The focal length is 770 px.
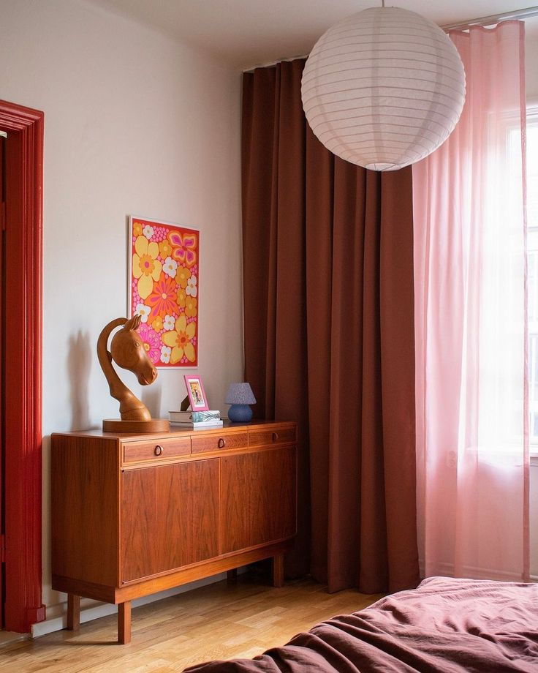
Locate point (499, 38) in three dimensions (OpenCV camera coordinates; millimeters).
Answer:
(1113, -1437, 3730)

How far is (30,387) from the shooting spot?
3.25 m

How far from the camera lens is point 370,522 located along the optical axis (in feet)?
12.8

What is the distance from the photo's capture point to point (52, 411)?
3.37 m

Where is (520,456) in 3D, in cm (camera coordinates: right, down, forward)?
(119, 57, 367)

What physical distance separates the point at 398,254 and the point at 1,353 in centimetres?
196

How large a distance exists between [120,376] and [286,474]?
1014 mm

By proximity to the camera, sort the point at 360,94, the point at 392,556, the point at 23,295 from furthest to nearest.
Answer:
the point at 392,556 > the point at 23,295 > the point at 360,94

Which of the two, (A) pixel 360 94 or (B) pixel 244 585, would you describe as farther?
(B) pixel 244 585

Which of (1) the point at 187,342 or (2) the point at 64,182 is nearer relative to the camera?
(2) the point at 64,182

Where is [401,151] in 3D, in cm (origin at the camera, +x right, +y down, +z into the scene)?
(36, -50, 210)

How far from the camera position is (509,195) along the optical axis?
12.3 ft

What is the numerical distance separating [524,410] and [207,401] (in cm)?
164

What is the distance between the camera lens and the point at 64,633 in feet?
10.8

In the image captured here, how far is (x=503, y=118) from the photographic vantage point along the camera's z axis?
3756 millimetres

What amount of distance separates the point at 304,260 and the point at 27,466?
1832mm

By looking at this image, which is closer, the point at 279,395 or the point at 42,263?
the point at 42,263

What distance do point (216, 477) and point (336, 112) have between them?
6.68 feet

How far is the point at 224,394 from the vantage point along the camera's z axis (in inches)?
171

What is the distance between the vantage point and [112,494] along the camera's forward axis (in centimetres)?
311

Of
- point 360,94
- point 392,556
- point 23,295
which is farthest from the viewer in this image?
point 392,556

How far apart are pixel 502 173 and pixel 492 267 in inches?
18.0

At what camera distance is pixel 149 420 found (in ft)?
11.2
